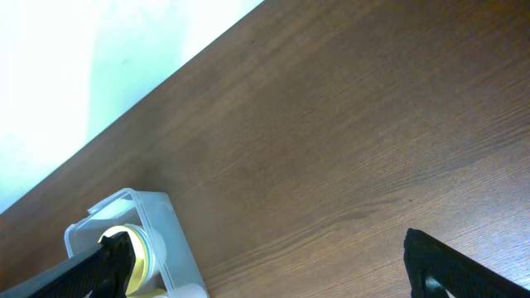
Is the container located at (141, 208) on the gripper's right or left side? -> Left, as far as I can tell.
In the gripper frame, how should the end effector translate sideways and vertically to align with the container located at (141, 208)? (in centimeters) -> It's 20.4 cm left and 20.5 cm down.
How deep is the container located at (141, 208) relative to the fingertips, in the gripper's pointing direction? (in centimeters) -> Around 29.0 cm forward.
